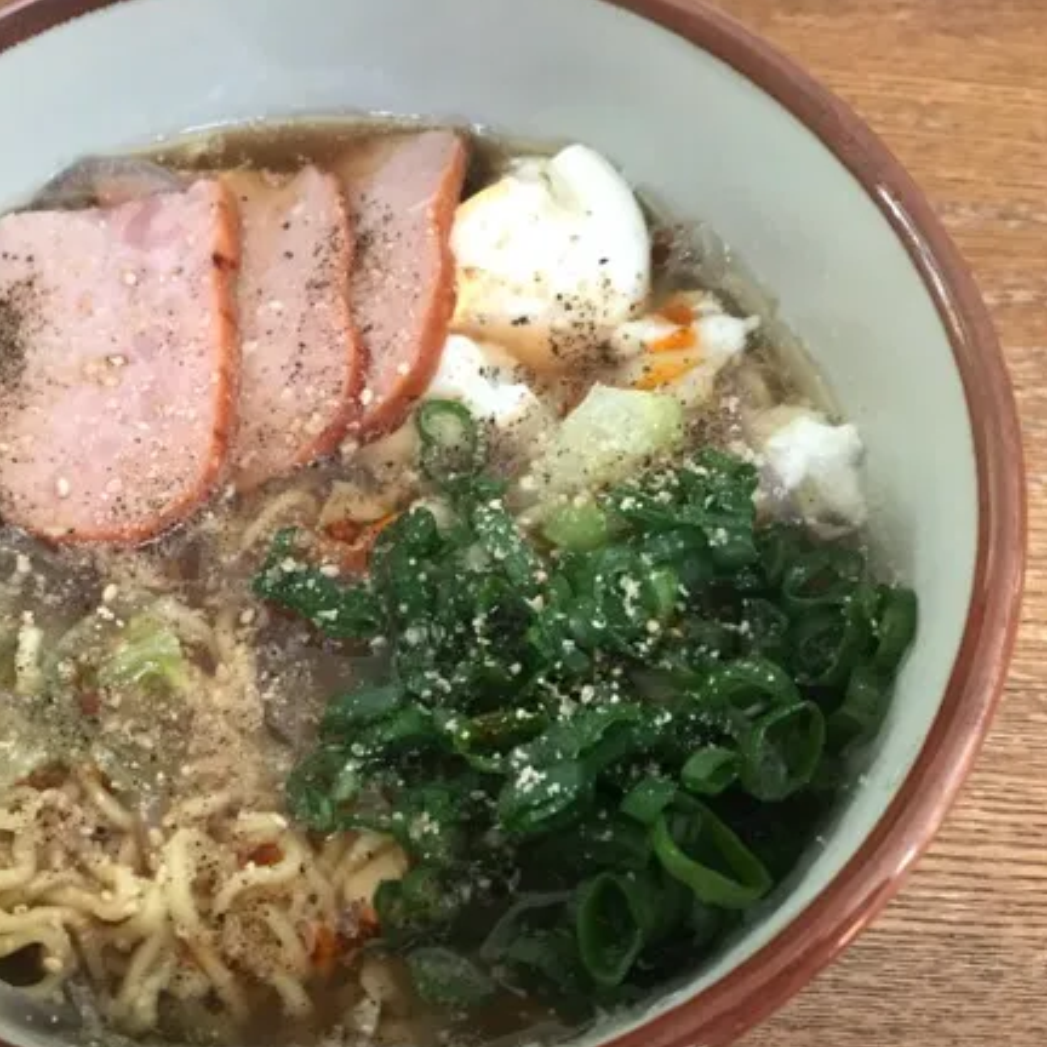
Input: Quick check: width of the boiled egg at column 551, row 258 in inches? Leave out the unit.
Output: 1.2
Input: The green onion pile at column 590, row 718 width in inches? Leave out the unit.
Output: 3.0
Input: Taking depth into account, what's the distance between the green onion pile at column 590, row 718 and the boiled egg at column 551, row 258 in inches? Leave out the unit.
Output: 3.1
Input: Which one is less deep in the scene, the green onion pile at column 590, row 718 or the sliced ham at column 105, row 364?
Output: green onion pile
